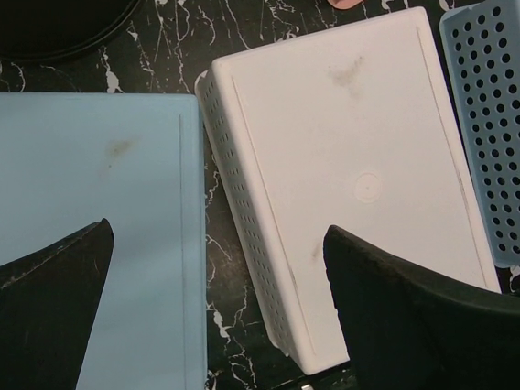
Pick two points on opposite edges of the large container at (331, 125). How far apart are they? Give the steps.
Real size ≈ 21.0 cm
Edge pixels: (236, 224), (464, 161)
Size in pixels = √((464 - 236)² + (224 - 161)²) = 237 px
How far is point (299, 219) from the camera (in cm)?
28.5
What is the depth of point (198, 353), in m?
0.276
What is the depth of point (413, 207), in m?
0.298
